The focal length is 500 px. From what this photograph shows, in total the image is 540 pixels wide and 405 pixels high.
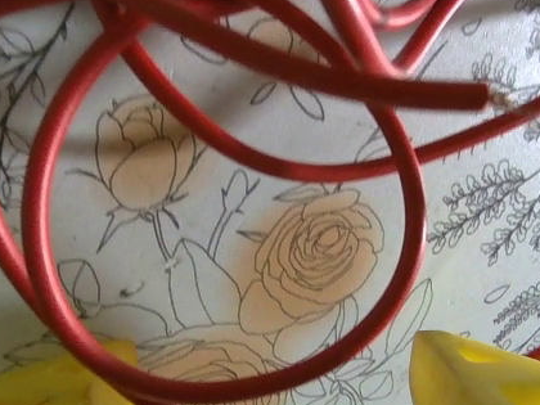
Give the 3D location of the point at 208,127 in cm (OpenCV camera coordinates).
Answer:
(-1.0, -1.2, 7.8)

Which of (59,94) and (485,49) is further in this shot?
(485,49)

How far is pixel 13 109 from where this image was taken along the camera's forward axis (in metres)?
0.07

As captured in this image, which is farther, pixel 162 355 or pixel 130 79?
pixel 162 355

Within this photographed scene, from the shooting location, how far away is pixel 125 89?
7.5 centimetres

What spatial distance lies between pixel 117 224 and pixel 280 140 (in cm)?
3.1

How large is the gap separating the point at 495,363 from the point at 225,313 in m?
0.05

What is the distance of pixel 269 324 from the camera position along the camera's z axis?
10.2 cm

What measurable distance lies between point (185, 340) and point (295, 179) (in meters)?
0.04

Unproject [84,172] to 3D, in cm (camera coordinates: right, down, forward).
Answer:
(-2.9, -0.5, 7.8)

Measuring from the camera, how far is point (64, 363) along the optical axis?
0.266 feet

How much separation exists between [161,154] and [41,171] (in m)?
0.02

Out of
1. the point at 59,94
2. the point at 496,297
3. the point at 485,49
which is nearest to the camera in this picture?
the point at 59,94

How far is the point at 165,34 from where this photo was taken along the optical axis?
2.88 inches

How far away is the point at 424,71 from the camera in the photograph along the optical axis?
8.9cm

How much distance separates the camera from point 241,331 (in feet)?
0.33

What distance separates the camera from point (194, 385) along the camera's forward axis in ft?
0.24

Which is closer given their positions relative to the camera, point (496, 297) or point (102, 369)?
point (102, 369)

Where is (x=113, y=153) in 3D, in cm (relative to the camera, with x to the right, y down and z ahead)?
(-2.5, -0.8, 7.8)

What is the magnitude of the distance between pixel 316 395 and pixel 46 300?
0.226 ft

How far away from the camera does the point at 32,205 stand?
0.220 feet

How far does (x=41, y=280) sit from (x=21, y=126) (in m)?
0.02

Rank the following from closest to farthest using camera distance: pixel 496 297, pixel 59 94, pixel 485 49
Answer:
pixel 59 94, pixel 485 49, pixel 496 297
